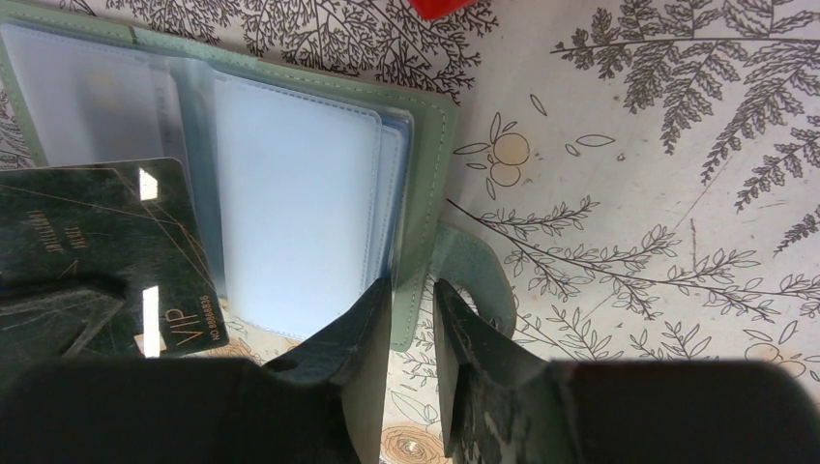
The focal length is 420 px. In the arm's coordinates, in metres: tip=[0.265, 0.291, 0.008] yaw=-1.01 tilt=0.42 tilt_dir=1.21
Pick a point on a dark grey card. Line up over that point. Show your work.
Dark grey card: pixel (101, 242)
Going straight down, the gripper lands at: (412, 287)
Offset right in the picture ~ -0.094 m
Offset up in the picture ~ 0.024 m
Picture right, in the arm's axes = (cos(yaw), sin(yaw)) = (cos(-1.01), sin(-1.01)) = (0.532, -0.847)
Picture up, in the arm's axes = (-sin(yaw), cos(yaw)) = (0.847, 0.532)
Move = offset right * picture right + offset up * picture up = -0.094 * (0.532, -0.847) + 0.024 * (0.847, 0.532) = (-0.030, 0.092) m
Target = tip + move = (0.265, 0.291) + (-0.030, 0.092) = (0.235, 0.383) m
Distance to move = sqrt((-0.030)**2 + 0.092**2) = 0.097 m
Lined up already (within 0.02 m)? 0.097 >= 0.02, so no
